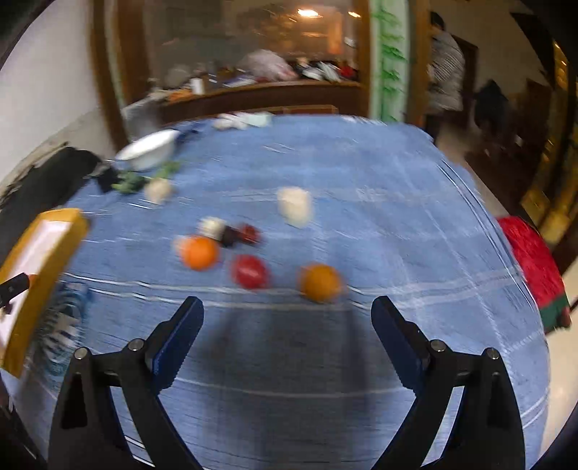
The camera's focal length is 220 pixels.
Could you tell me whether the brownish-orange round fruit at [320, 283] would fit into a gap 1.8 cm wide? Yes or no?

No

